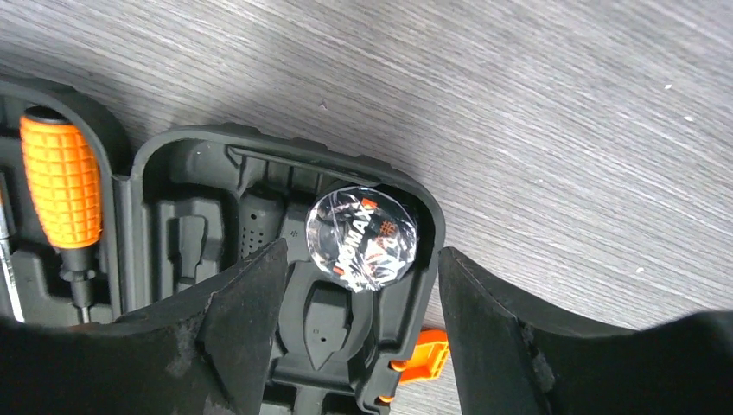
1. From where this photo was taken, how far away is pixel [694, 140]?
18.9cm
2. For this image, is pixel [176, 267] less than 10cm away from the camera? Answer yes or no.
No
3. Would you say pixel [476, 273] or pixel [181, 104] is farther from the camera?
Pixel [181, 104]
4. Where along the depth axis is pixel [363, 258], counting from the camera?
17.6cm
